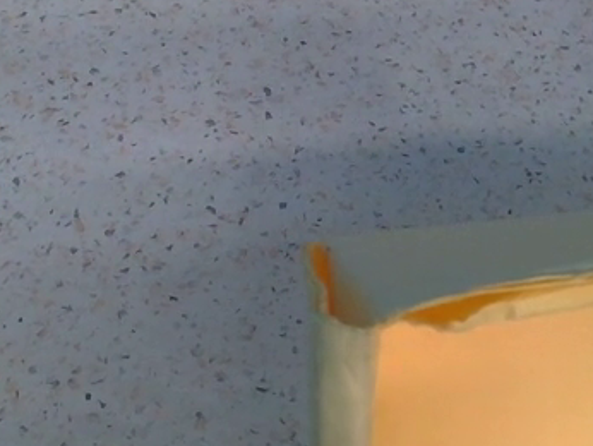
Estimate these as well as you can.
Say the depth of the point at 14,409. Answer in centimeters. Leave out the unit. 20.6
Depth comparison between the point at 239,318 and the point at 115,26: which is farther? point at 115,26
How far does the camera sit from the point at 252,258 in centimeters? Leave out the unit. 23.4
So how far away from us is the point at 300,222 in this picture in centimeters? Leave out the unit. 24.2
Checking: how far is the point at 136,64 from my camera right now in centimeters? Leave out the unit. 27.3
